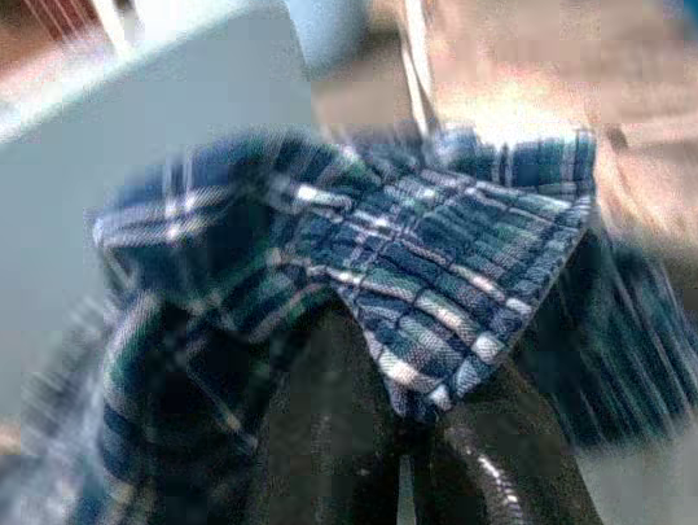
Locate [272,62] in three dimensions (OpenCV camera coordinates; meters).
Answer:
(-0.057, -0.149, 0.398)

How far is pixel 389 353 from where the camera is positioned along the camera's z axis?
68 millimetres

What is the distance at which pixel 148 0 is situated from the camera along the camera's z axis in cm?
64.9

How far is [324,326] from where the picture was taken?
0.07m

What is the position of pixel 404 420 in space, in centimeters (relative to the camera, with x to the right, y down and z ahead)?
(0.7, 2.0, 6.6)

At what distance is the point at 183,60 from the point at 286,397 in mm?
339

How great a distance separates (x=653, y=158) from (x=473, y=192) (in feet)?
3.75

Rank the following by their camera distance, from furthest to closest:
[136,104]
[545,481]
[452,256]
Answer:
[136,104]
[452,256]
[545,481]

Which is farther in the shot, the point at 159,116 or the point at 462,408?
the point at 159,116

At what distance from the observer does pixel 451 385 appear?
64 millimetres

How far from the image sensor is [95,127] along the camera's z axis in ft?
1.09

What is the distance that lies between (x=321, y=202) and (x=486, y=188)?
0.03 m

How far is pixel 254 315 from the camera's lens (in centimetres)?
8.7

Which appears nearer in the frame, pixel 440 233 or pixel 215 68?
pixel 440 233

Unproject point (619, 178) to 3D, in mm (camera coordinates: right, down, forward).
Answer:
(533, -165, 1030)

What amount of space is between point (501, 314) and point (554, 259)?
15 mm

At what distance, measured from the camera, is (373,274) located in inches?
3.04

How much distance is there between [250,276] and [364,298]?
0.02m

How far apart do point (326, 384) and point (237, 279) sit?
0.03 meters

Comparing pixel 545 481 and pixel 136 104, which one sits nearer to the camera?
pixel 545 481

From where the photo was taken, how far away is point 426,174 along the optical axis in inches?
3.71

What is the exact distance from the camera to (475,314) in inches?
2.73

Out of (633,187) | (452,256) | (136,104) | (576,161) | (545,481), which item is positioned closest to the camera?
(545,481)
